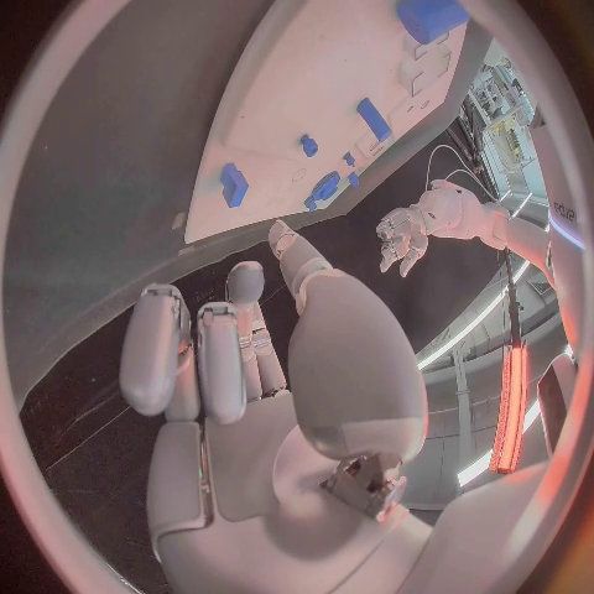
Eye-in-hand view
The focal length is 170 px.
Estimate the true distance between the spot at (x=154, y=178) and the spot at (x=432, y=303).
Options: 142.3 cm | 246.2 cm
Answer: 142.3 cm
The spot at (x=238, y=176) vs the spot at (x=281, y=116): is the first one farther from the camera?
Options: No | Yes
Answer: Yes
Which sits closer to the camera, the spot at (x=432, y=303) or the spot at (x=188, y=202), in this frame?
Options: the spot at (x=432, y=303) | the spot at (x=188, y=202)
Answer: the spot at (x=188, y=202)
